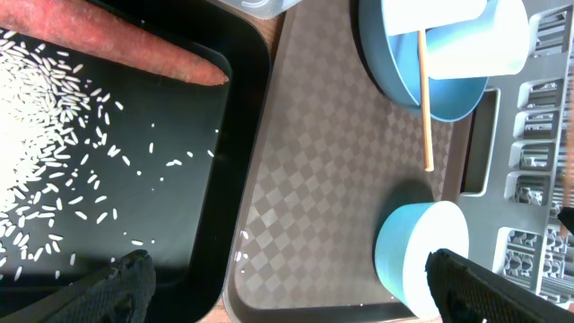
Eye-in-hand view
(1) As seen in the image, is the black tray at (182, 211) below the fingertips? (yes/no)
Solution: No.
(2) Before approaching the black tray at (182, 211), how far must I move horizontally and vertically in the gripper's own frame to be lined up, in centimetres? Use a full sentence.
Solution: In the gripper frame, pointing the fingers straight at the black tray at (182, 211) calls for a shift of 7 centimeters to the left and 4 centimeters down.
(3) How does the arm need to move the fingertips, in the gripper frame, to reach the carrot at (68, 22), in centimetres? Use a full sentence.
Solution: To touch the carrot, the robot must shift its gripper 11 centimeters to the left, 7 centimeters up and 8 centimeters forward.
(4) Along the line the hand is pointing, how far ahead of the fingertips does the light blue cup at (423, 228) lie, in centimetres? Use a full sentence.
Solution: Along the gripper's pointing direction, the light blue cup at (423, 228) lies ahead of the fingertips by 15 centimeters.
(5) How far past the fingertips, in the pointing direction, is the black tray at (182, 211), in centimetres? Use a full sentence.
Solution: Counting only the direction the gripper points, the black tray is ahead of the jaw tips by 9 centimeters.
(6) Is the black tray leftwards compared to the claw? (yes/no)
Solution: yes
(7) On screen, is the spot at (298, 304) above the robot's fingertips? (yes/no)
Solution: No.
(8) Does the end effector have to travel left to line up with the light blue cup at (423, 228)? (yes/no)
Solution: no
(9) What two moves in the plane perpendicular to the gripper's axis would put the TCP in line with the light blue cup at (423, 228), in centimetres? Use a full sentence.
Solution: To line the gripper up with the light blue cup at (423, 228) in its own frame, it should move 13 centimeters to the right and 10 centimeters down.
